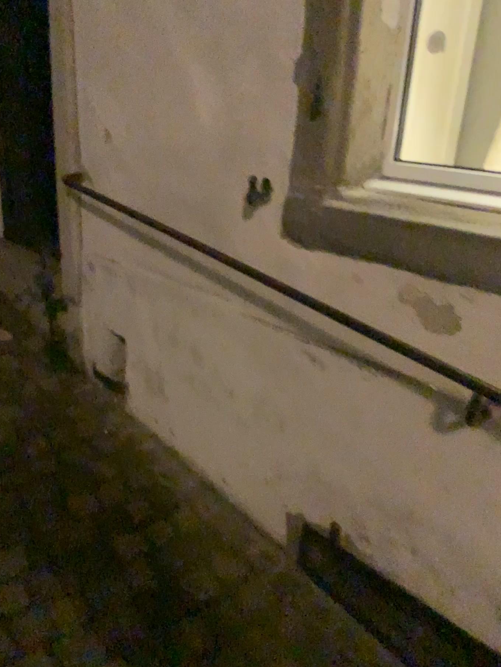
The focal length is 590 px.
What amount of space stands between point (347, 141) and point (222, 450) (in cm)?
97

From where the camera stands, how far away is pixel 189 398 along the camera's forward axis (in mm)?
1883

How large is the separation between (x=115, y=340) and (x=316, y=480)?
37.9 inches

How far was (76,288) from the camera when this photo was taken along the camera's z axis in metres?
2.33

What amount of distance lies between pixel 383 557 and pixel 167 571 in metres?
0.56

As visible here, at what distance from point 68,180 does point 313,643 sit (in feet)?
5.60

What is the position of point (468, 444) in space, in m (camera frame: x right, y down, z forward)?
(0.44, 0.23, 1.20)

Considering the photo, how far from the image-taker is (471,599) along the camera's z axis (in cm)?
127

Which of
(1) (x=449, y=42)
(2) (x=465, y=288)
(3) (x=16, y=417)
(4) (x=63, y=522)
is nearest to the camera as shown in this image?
(2) (x=465, y=288)

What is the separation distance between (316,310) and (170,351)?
0.64 metres

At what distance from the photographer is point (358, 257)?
4.41ft

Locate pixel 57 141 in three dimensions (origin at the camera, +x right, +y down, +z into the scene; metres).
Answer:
(-0.71, -0.71, 2.19)

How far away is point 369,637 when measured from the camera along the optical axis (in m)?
1.48

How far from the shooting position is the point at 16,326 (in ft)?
7.85

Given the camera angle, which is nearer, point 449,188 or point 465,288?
point 465,288

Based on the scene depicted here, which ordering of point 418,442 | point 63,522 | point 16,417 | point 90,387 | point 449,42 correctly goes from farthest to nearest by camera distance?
point 90,387 → point 16,417 → point 449,42 → point 63,522 → point 418,442

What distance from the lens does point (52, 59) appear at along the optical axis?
2.12m

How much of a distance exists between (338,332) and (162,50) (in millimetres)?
957

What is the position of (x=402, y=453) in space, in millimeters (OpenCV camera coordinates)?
(341, 269, 1333)

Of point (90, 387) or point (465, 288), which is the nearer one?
point (465, 288)

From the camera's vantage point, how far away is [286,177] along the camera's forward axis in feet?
4.76

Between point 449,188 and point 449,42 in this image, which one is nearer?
point 449,188

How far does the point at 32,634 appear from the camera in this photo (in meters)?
1.35
